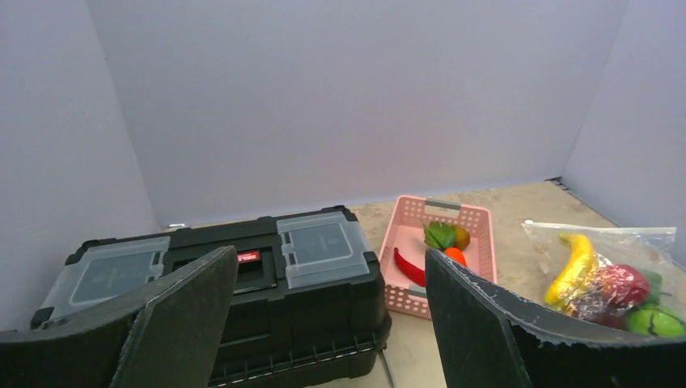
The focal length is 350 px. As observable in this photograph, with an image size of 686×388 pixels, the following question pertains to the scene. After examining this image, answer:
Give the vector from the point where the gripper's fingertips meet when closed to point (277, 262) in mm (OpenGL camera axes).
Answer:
(-85, -63, -308)

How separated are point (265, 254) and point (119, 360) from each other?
0.41 meters

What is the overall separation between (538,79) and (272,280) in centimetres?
86.8

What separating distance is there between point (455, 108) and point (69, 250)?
84.2cm

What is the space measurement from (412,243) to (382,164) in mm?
237

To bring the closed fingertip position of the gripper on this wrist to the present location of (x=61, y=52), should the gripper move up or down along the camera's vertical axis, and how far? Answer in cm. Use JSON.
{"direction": "up", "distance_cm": 24.1}

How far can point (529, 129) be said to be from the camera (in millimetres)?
989

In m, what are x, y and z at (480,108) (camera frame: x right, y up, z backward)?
(0.349, 0.228, -0.915)

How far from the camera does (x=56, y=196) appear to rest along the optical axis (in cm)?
47.1

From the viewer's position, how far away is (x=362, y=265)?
45.3 cm

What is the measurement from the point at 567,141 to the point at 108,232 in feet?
3.91

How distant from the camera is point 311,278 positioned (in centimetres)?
43.3

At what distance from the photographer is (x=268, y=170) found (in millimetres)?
862

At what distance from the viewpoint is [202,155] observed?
803 mm

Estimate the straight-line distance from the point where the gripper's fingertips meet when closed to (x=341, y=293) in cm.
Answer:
30.0

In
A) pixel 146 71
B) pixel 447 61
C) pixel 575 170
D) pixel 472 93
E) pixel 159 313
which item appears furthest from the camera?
pixel 575 170

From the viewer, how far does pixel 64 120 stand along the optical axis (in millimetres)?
509

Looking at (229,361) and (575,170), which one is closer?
(229,361)

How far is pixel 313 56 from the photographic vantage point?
2.463 ft

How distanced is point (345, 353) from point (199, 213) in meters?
0.58

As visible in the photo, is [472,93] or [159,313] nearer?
[159,313]

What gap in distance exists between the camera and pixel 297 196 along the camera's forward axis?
91.6 centimetres

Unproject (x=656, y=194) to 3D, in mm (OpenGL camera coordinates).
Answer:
(761, 3, -850)

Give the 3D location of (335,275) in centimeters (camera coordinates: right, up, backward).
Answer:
(-1.5, -10.0, -43.9)

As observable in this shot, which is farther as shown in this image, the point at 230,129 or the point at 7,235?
the point at 230,129

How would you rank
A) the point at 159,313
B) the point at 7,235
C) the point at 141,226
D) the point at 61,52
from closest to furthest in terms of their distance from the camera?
1. the point at 159,313
2. the point at 7,235
3. the point at 61,52
4. the point at 141,226

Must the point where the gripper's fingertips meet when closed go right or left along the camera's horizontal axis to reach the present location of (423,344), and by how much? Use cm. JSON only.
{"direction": "right", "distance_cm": 13.6}
